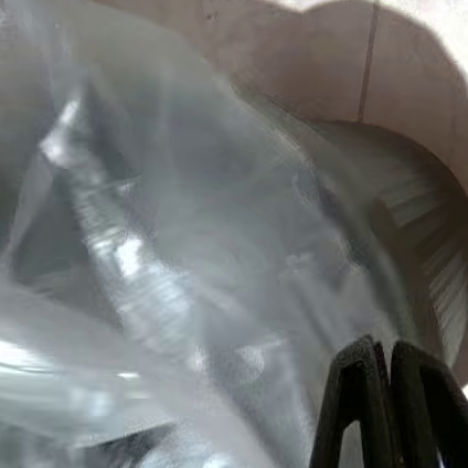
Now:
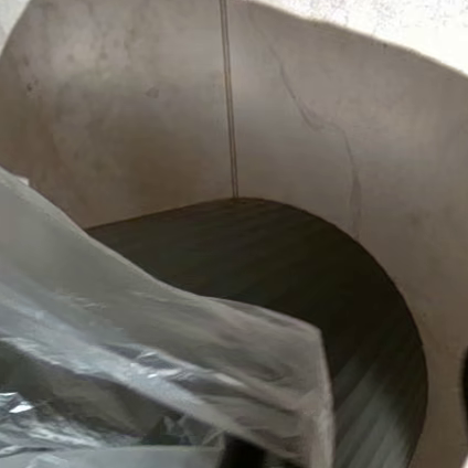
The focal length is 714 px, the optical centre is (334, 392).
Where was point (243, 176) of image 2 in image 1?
[369, 106]
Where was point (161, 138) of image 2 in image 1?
[309, 70]
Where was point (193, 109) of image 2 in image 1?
[340, 52]
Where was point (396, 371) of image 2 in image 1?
out of view
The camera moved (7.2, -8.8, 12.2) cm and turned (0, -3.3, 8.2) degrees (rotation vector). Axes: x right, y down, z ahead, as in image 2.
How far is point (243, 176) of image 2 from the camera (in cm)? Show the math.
Same point in image 1: (369, 106)
Lens distortion: small
With the camera's turn undone = (369, 106) rotated by (0, 3.3, -8.2) degrees = (369, 100)
Parallax in x = 369 - 243 = 126 px
Pixels from centre = 369 - 334 = 35 px
Depth = (focal length * move right - pixels from centre * move ahead) / parallax = (714 * 7.2 - 35 * 12.2) / 126 = (5140.8 - 427) / 126 = 4713.8 / 126 = 37.4 cm
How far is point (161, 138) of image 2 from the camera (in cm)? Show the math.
Same point in image 1: (309, 70)
Lens distortion: small
With the camera's turn undone = (309, 70) rotated by (0, 3.3, -8.2) degrees = (304, 75)
Parallax in x = 304 - 161 = 143 px
Pixels from centre = 304 - 334 = -30 px
Depth = (focal length * move right - pixels from centre * move ahead) / parallax = (714 * 7.2 - (-30) * 12.2) / 143 = (5140.8 - (-366)) / 143 = 5506.8 / 143 = 38.5 cm
